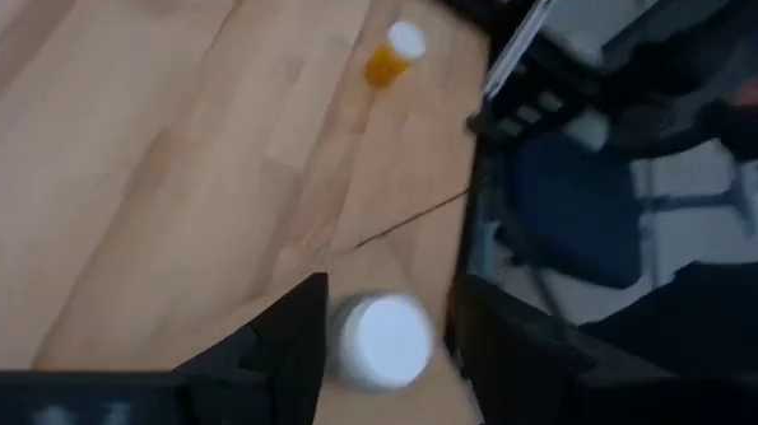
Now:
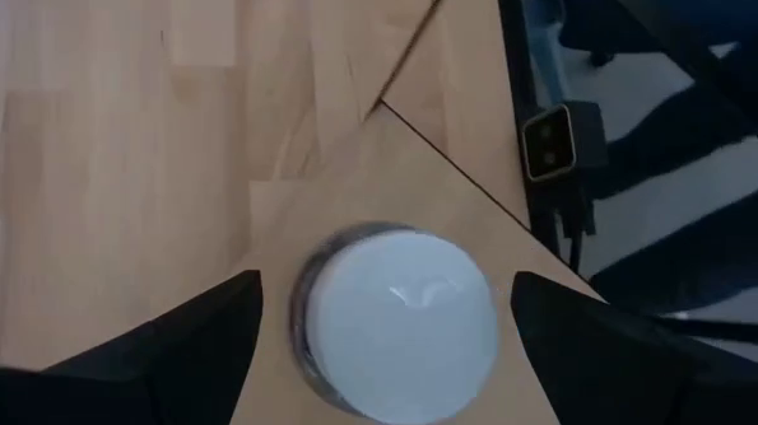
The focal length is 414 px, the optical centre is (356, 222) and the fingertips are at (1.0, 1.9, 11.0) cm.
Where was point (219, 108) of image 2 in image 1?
[282, 194]
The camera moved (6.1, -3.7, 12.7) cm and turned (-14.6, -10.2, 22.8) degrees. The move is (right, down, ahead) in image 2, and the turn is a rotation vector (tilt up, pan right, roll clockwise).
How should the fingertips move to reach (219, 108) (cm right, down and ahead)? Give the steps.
In image 1: (282, 194)
Lens distortion: small
With the camera's turn undone = (282, 194) rotated by (14.6, 10.2, -22.8) degrees = (327, 106)
Shift in x = 327 - 219 = 108 px
Pixels from centre = 327 - 356 = -29 px
Depth = (focal length * move right - pixels from centre * move ahead) / shift = (414 * 6.1 - (-29) * 12.7) / 108 = (2525.4 - (-368.3)) / 108 = 2893.7 / 108 = 26.8 cm
Right of the camera = (x - centre x) * depth / focal length = (219 - 356) * 26.8 / 414 = -8.9 cm
Down from the camera = (y - centre y) * depth / focal length = (108 - 222) * 26.8 / 414 = -7.4 cm
Offset = (right, down, depth) - fingertips = (-8.9, -7.4, 26.8) - (1.0, 1.9, 11.0) = (-9.9, -9.3, 15.8) cm
Is that point where the fingertips would close? no
